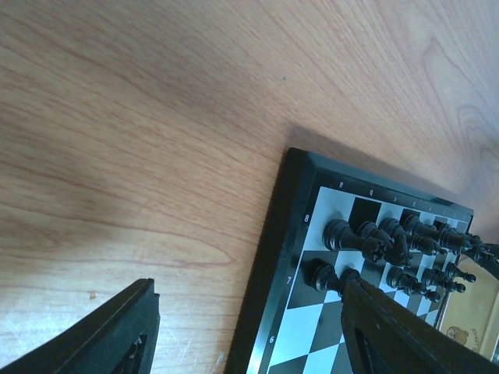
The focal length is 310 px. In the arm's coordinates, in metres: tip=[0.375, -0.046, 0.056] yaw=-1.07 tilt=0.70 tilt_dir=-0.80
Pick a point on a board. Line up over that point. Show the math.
Board: at (288, 333)
Spot straight below the gripper: (186, 250)
Error right in the image: about 0.047 m
Error up in the image: about -0.055 m
Image right, in the arm's axes = (cos(yaw), sin(yaw)) = (cos(-1.07), sin(-1.07)) = (0.480, -0.877)
Image up, in the arm's axes = (-sin(yaw), cos(yaw)) = (0.877, 0.480)
Move = error right * image right + error up * image up = 0.047 * (0.480, -0.877) + (-0.055) * (0.877, 0.480) = (-0.026, -0.068) m
Goal = tip + move = (0.375, -0.046) + (-0.026, -0.068) = (0.349, -0.114) m
Length of the move = sqrt((-0.026)^2 + (-0.068)^2) = 0.073 m
Lined up to begin with (within 0.02 m)? 0.073 >= 0.02, so no
